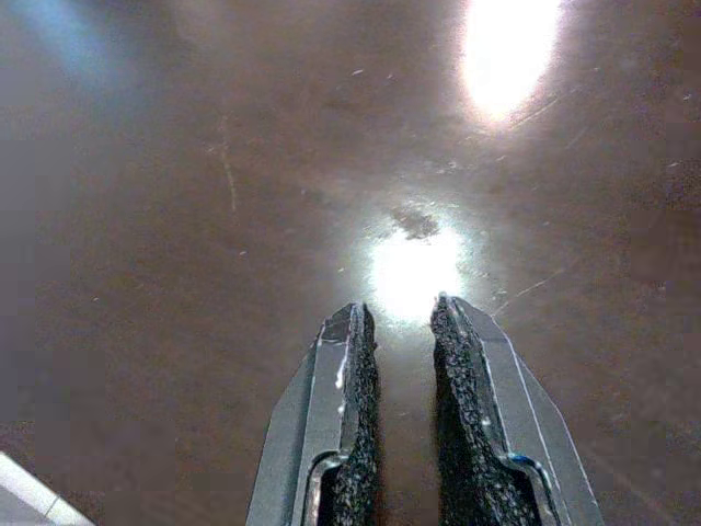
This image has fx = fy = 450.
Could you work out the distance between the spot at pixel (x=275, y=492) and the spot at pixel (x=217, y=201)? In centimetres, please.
14.1 cm

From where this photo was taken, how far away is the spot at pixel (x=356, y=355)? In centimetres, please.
8.7 cm

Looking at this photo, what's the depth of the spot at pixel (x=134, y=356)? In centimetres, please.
12.6 cm

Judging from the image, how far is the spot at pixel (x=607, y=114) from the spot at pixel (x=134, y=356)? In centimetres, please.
17.6 cm

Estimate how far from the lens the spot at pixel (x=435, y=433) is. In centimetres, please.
10.2 cm

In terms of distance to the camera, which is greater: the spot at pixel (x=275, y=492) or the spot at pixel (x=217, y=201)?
the spot at pixel (x=217, y=201)

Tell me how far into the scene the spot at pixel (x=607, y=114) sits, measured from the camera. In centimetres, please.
15.7 cm

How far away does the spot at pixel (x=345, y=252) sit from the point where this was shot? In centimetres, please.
13.8 cm

